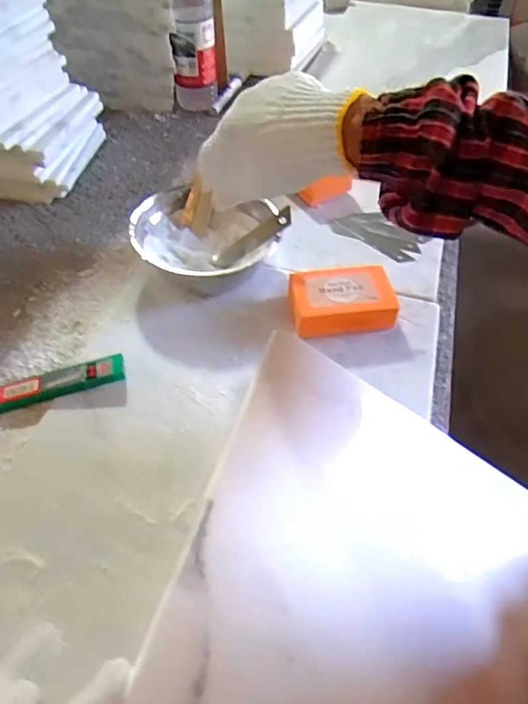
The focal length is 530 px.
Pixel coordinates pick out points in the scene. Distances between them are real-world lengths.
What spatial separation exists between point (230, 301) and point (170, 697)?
0.339 metres

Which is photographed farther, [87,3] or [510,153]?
[87,3]

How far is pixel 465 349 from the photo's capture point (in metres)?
1.675

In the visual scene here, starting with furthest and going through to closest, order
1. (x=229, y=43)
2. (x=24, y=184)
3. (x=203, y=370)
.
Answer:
(x=229, y=43)
(x=24, y=184)
(x=203, y=370)

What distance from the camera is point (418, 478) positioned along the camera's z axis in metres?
0.405

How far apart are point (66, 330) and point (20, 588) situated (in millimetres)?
238

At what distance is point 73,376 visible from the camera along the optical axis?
1.467 ft

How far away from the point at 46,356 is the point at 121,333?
7.2 centimetres

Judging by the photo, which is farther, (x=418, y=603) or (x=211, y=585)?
(x=418, y=603)

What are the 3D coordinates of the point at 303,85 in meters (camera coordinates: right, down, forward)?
(0.027, -0.188, 0.366)

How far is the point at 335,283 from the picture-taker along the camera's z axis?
1.635 ft

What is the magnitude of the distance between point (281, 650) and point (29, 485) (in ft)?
0.724

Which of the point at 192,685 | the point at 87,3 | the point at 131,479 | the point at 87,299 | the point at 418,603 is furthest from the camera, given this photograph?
the point at 87,3

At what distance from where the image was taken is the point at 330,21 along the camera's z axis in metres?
1.005

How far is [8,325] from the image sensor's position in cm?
51.1

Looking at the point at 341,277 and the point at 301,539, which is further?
the point at 341,277

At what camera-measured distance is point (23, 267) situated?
0.562 meters

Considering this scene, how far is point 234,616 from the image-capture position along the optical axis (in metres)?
0.283

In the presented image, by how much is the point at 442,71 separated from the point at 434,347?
2.487 feet

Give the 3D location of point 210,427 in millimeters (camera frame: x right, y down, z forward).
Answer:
(-44, 61, 431)

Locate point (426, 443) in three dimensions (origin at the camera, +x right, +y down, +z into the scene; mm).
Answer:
(126, 71, 421)

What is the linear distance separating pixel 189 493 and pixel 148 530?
0.127ft

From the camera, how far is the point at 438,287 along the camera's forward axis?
543 mm
